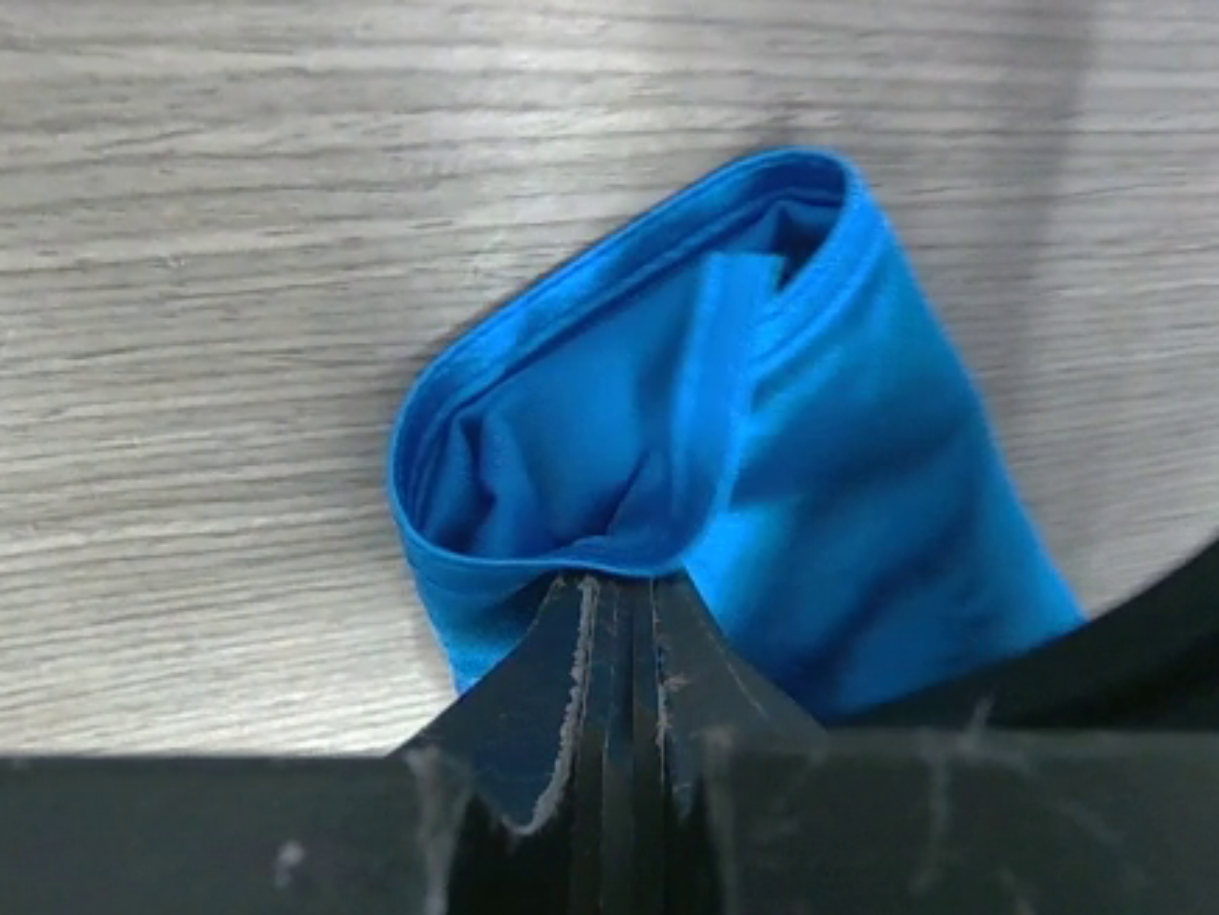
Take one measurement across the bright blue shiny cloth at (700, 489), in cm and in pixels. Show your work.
Physical size ≈ 9.0 cm
Edges: (431, 615), (964, 366)
Apparent size = √((964 − 431)² + (615 − 366)²) = 588 px
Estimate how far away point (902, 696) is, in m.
0.168
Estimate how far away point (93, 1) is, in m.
0.116
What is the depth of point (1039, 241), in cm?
17.8
